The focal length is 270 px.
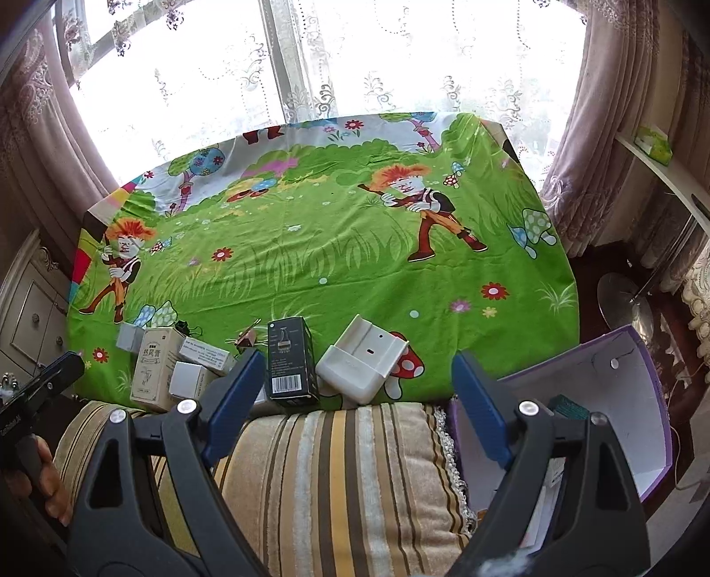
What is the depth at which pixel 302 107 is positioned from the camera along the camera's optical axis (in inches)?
23.48

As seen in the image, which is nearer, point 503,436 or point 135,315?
point 503,436

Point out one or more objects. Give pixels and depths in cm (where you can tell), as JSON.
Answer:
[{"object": "white plastic holder", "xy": [361, 361], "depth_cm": 27.0}, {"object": "purple box", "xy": [639, 390]}, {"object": "black box", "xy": [290, 361], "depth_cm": 23.8}, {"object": "white shelf", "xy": [665, 173]}, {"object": "striped cushion", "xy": [337, 480], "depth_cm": 14.3}, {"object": "cabinet", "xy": [31, 306]}]

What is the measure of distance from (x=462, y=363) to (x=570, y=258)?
4.346 feet

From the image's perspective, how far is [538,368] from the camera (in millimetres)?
237

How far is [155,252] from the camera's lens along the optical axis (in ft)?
1.417

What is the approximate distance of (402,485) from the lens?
141 millimetres

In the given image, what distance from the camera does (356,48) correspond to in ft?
1.631

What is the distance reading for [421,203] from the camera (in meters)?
0.424

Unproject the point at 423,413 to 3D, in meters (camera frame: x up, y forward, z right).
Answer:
(-0.123, 0.218, 0.057)

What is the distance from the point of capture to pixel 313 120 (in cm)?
59.7

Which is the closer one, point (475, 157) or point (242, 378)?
point (242, 378)

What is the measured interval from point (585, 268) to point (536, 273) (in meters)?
1.111

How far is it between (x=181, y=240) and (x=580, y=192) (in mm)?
1168

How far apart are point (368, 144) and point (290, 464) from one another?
59.3 cm

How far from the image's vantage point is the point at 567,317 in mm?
265

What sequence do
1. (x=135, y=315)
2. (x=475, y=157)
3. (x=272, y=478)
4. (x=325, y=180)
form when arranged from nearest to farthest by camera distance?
(x=272, y=478)
(x=135, y=315)
(x=475, y=157)
(x=325, y=180)

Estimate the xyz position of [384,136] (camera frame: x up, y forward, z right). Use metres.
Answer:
(0.320, 0.566, 0.058)
